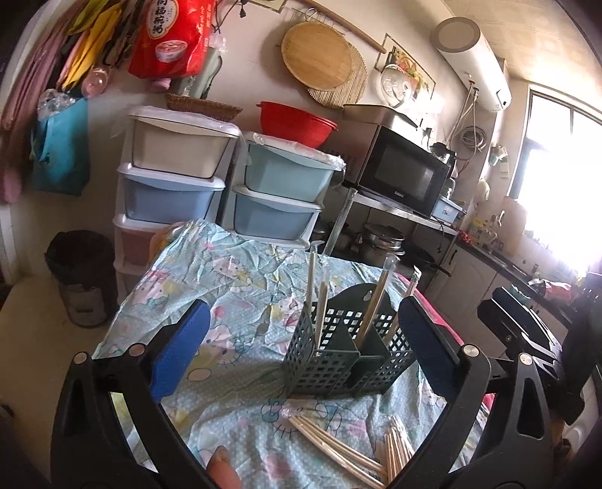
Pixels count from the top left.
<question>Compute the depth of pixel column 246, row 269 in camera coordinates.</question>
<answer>52.0 centimetres</answer>
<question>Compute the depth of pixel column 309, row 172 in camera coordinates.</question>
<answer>72.6 centimetres</answer>
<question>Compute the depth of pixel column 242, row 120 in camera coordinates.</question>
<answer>86.4 centimetres</answer>
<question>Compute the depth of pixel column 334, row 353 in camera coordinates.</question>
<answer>23.8 centimetres</answer>
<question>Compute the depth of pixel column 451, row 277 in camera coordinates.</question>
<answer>146.3 centimetres</answer>
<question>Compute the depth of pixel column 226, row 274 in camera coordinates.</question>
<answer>47.5 centimetres</answer>
